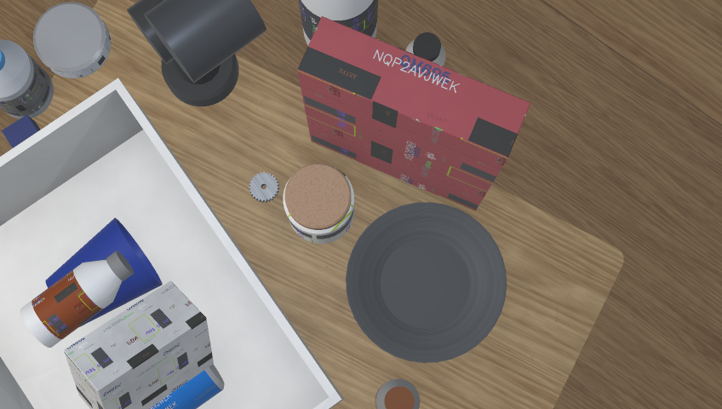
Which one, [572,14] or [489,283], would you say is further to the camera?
[572,14]

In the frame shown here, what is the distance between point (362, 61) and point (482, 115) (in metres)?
0.120

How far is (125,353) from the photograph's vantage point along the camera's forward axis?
43.86 inches

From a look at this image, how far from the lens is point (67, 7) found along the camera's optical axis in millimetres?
1323

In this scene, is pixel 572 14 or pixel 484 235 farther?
pixel 572 14

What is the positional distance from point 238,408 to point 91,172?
323mm

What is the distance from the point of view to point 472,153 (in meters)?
1.063

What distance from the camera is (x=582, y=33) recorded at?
1.355 metres

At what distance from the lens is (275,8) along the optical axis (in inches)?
53.54

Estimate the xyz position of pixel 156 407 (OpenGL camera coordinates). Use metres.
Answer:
(-0.218, -0.216, -1.208)

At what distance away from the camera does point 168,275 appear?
1.303 meters

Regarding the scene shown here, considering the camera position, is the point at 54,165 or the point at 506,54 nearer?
the point at 54,165

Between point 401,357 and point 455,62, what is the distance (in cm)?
35.5

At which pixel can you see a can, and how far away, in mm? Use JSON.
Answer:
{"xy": [71, 40], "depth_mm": 1317}

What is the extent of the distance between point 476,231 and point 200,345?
342 mm

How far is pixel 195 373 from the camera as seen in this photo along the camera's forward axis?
1194 mm

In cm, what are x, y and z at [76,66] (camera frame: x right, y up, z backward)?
(-32.9, 16.0, -131.2)

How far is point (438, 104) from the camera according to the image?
103.2cm

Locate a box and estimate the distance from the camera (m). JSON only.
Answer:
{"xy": [406, 114], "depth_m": 1.031}
